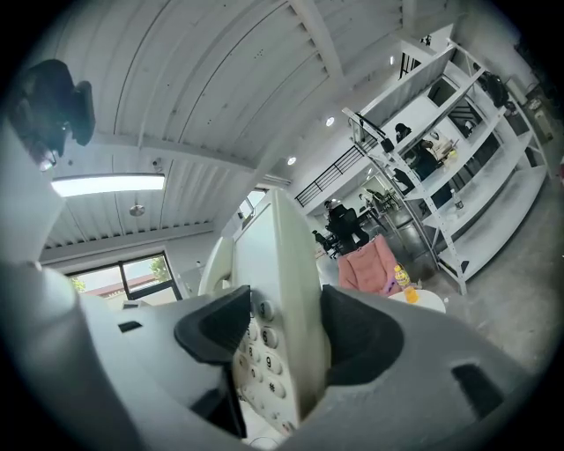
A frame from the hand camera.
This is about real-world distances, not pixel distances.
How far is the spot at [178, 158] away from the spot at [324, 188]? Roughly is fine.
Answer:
roughly 685 cm
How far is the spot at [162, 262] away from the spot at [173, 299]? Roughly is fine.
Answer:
roughly 75 cm
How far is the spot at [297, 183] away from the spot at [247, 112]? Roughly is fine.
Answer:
roughly 648 cm
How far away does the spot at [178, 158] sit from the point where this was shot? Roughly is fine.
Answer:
116 cm, roughly.
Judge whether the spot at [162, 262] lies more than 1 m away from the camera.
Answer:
yep
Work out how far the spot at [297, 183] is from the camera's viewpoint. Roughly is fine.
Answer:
The camera is 761 cm from the spot at [297, 183].
